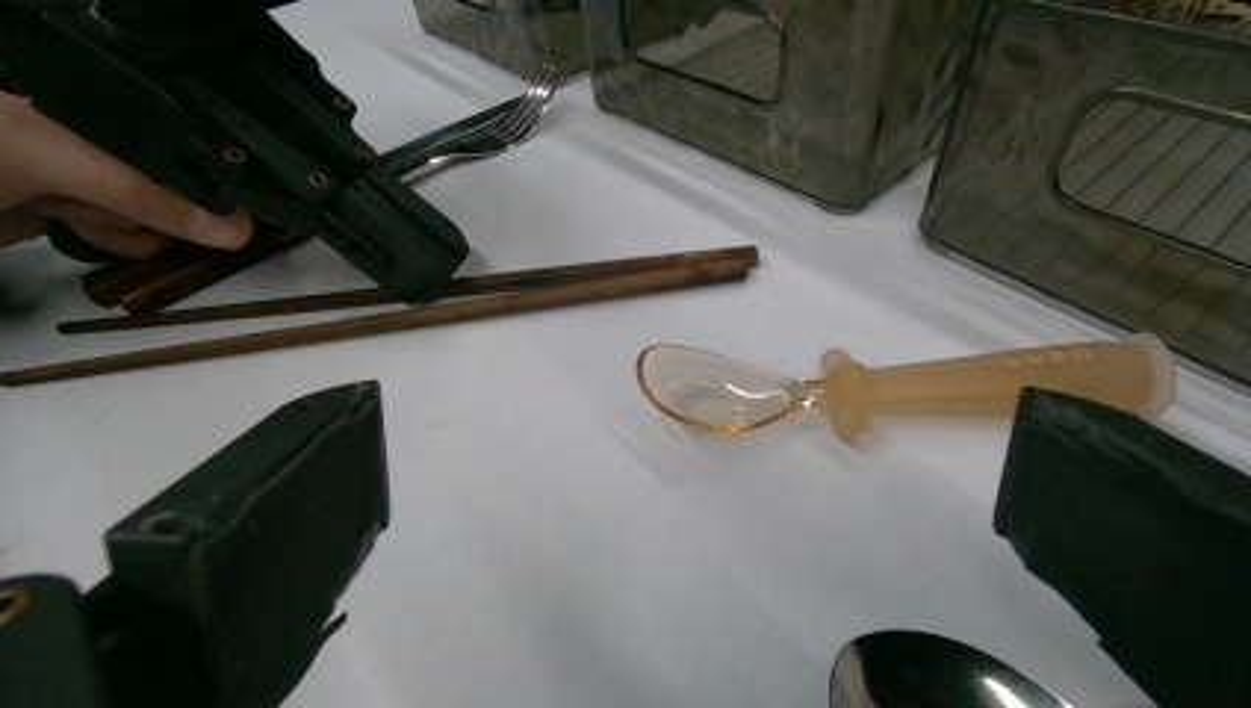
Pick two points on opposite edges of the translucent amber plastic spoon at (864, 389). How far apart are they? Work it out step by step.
Real span ≈ 12.9 cm
Edges: (645, 394), (1173, 382)
Span in the image = √((1173 - 645)² + (394 - 382)²) = 528 px
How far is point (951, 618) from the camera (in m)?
0.131
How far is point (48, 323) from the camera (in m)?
0.239
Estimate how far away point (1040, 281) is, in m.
0.189
